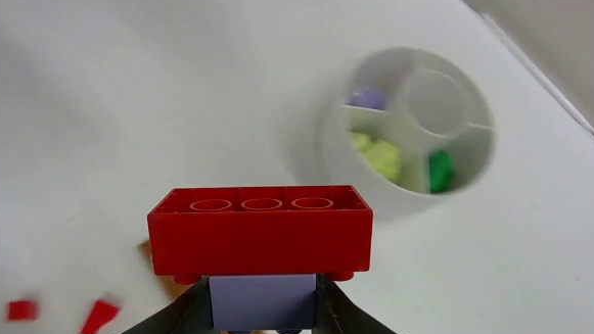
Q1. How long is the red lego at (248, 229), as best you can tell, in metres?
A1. 0.064

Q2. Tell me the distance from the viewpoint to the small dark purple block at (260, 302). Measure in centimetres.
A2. 12.5

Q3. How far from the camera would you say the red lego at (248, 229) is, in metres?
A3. 0.117

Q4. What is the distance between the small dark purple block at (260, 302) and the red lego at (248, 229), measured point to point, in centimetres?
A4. 2.4

